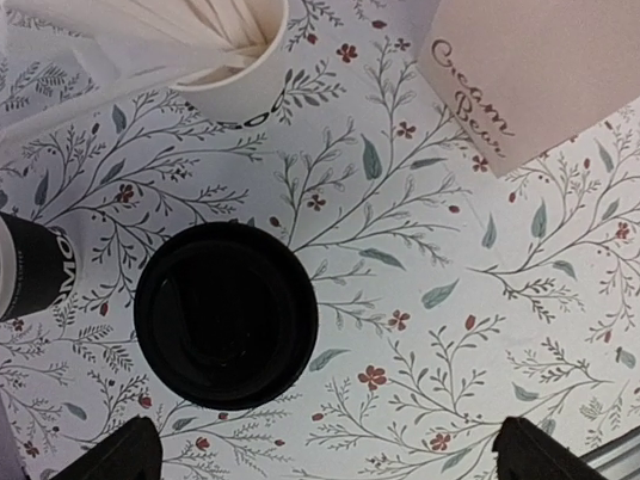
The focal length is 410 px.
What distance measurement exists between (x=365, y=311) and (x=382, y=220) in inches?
2.60

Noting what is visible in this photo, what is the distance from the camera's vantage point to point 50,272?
0.25 meters

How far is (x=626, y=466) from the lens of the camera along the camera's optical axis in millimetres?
266

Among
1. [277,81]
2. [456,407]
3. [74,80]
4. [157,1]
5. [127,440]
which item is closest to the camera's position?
[127,440]

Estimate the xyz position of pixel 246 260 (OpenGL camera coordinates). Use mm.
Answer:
(-32, -9, -174)

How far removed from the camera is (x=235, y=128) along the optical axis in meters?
0.28

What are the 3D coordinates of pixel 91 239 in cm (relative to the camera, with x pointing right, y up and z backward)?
(-18.6, 0.0, -29.7)

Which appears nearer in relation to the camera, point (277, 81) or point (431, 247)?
point (277, 81)

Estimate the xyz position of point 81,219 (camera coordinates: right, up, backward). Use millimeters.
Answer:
(-197, 17, -298)

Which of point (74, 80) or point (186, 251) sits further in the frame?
point (74, 80)

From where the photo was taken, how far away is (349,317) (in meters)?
0.29

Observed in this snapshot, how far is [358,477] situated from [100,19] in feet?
1.10

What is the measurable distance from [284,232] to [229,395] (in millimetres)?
142

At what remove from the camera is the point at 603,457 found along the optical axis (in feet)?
0.88

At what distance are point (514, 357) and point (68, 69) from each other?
459 millimetres

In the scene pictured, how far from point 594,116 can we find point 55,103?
408 mm

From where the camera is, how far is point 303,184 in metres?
0.29

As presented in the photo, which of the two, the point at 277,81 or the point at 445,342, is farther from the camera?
the point at 445,342

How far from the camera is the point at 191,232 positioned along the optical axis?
17.8 cm

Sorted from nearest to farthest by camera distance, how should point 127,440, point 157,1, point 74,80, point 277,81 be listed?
point 127,440
point 157,1
point 277,81
point 74,80

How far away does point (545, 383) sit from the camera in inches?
10.91

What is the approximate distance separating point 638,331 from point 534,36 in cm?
27.6

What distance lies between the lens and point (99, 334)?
0.29 meters
